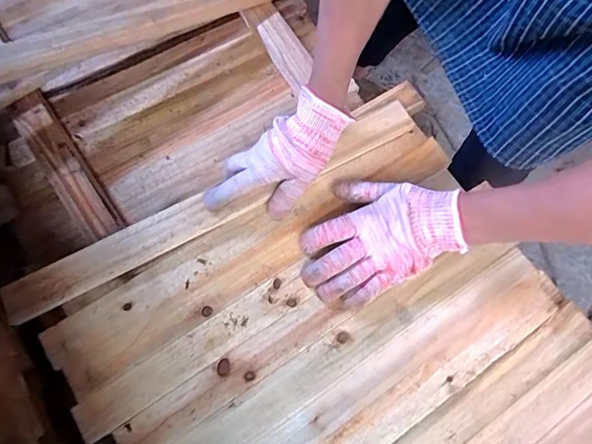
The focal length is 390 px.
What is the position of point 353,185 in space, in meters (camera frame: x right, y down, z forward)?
(0.066, -0.042, 0.448)

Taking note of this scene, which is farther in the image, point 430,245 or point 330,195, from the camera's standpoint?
point 330,195

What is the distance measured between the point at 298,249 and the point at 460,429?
0.830ft

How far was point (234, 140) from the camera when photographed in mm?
546

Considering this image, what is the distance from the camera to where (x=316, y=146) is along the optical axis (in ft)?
1.378

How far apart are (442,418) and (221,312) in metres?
0.257

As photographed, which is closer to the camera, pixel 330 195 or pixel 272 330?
pixel 272 330

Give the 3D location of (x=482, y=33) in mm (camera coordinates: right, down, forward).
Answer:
(282, -284, 589)

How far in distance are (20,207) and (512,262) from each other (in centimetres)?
60.8

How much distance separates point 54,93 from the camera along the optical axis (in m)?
0.545

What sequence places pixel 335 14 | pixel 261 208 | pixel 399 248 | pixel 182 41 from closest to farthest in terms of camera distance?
pixel 335 14 < pixel 399 248 < pixel 261 208 < pixel 182 41

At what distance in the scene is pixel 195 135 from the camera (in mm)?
545

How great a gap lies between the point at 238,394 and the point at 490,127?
0.478 meters

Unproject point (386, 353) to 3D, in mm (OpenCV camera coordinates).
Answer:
(98, 142, 420)

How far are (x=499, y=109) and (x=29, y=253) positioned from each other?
0.649 meters

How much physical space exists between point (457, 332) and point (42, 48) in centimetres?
59.0

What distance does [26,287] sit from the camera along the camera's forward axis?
0.407 m

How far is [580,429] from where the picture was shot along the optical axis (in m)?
0.406

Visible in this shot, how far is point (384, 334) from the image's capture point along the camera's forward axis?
42.6 centimetres

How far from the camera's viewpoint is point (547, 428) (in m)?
0.406

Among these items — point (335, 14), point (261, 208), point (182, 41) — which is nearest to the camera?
point (335, 14)

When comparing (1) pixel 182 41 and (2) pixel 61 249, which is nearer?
(2) pixel 61 249

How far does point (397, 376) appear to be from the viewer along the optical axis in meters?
0.415
